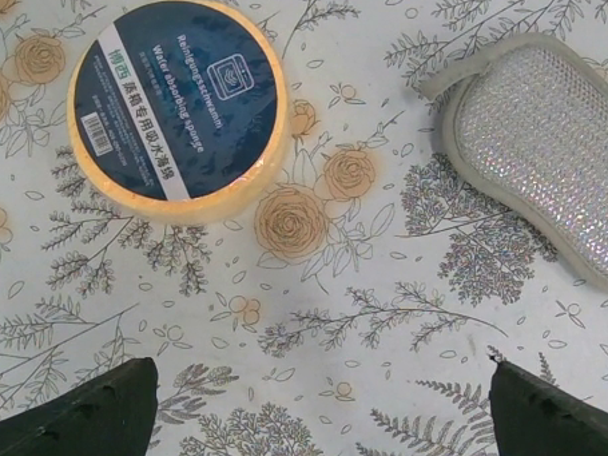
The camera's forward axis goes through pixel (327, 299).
**Question:** How far is the tape roll from the fingertips along the camera's axes (x forward, y right, z down)? Express x, y, z in centimetres as the signed offset from the fingertips to it.
**Answer:** (11.9, -7.0, -10.9)

**Question:** Please determine the vector pointing from the gripper's fingertips to the silver sponge, with components in centimetres along the camera axes (x forward, y right, z down).
**Answer:** (14.5, 12.9, -9.0)

